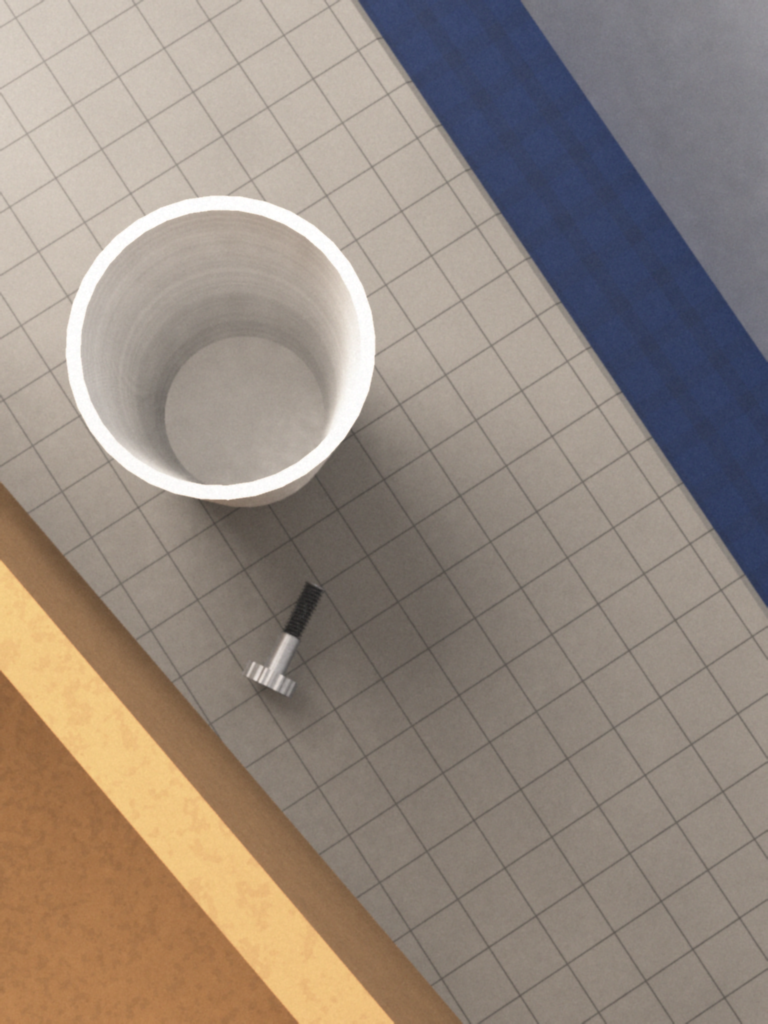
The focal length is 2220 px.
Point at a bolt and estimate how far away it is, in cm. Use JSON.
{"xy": [286, 645], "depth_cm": 57.5}
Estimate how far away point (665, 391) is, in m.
1.243
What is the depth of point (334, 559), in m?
0.588
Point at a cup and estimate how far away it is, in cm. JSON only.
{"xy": [221, 350], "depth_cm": 59.1}
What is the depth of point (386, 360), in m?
0.595
